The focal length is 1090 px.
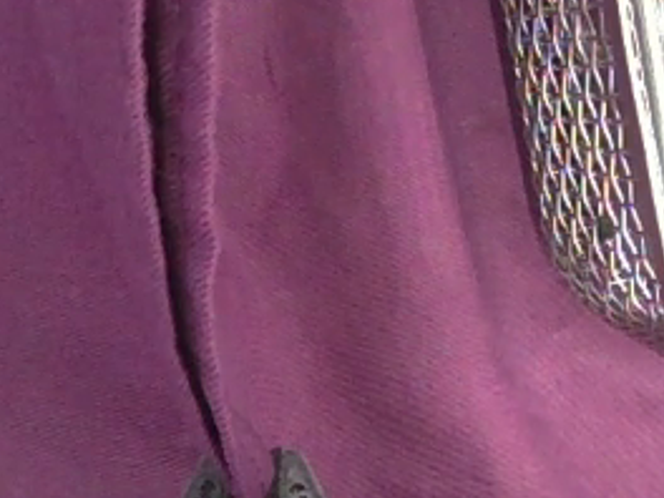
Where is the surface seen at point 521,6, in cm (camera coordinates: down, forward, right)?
(-4.8, 22.3, 3.7)

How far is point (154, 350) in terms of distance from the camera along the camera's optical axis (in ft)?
0.696

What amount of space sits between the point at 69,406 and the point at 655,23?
0.421 ft

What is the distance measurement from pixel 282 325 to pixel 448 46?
0.069m

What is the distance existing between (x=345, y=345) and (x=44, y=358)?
0.066 metres

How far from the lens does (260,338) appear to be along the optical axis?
23.6 cm

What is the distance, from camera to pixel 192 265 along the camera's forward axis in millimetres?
216

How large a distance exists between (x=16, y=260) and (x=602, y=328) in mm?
134

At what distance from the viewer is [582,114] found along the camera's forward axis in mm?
211

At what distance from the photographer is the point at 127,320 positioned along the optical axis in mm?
211

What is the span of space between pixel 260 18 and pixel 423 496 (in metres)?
0.111

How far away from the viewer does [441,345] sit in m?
0.240

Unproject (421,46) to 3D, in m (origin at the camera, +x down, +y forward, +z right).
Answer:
(-0.042, 0.235, 0.018)

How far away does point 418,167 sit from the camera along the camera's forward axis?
23.4 centimetres

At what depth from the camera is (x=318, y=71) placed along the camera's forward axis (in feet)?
0.751

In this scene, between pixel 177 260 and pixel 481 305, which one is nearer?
pixel 177 260

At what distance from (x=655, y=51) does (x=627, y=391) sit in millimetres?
107

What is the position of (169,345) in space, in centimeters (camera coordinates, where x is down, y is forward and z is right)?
(1.9, 21.3, -3.2)

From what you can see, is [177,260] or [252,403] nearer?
[177,260]

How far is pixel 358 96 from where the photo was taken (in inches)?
9.02
